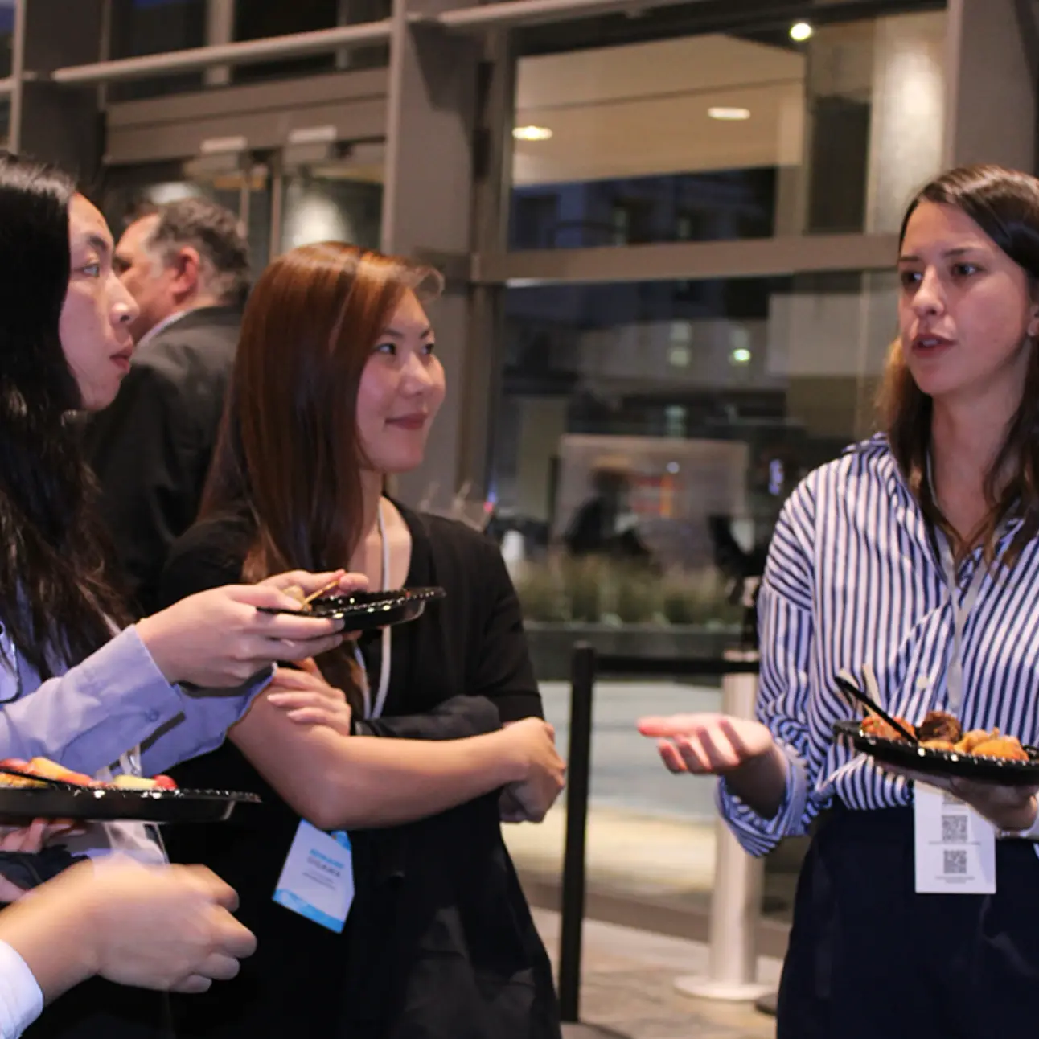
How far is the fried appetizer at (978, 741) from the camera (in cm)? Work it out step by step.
Endpoints: (955, 748), (1001, 736)
Physical size ≈ 5.2 cm
Apparent size = √((1001 − 955)² + (748 − 736)²) = 48 px
Focal length ≈ 2000 px
Depth = focal length × physical size ÷ apparent size = 2000 × 5.2 ÷ 48 = 216.7 cm
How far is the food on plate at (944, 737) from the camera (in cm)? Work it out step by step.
Endpoints: (860, 721), (1027, 753)
Physical size ≈ 18.7 cm
Apparent size = √((1027 − 860)² + (753 − 721)²) = 170 px
Depth = focal length × physical size ÷ apparent size = 2000 × 18.7 ÷ 170 = 220.0 cm
